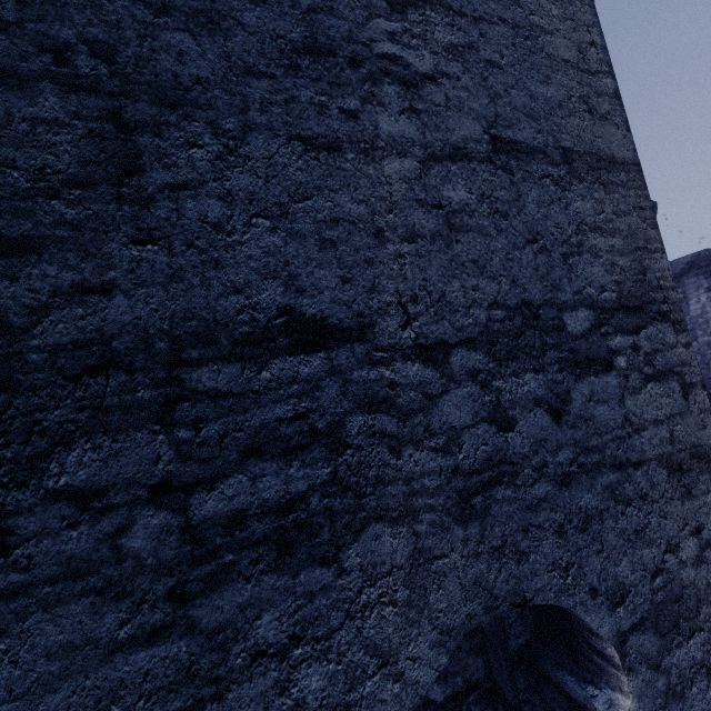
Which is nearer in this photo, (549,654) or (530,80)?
(549,654)

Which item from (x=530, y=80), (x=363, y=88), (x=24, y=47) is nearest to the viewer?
(x=24, y=47)

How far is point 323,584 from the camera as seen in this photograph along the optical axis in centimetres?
123

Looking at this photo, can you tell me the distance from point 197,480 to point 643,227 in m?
2.81

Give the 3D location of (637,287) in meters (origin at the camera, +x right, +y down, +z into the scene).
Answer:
(1.66, -0.40, 2.09)

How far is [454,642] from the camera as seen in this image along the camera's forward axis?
1.35m

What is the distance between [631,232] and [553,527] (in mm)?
1799

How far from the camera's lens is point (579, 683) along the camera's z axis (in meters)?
1.75

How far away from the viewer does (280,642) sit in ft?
3.80

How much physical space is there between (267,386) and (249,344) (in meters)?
0.16

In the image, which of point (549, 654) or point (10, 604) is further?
point (549, 654)

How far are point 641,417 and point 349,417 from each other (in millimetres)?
1660

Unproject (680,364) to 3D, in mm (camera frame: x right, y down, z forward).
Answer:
(1923, 56, 2104)

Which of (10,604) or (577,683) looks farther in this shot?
(577,683)

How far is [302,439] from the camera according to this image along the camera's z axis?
129 cm

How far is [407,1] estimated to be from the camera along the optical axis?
1851 millimetres

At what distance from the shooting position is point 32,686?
37.2 inches

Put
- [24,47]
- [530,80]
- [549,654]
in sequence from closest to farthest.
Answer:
[24,47], [549,654], [530,80]

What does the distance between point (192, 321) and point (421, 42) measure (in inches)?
72.8

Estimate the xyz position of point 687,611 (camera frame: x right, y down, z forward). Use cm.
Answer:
(167, 129, 179)

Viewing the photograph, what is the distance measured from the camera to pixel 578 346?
1845mm

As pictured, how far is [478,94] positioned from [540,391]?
160 cm

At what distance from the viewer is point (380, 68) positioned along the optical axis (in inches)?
67.4
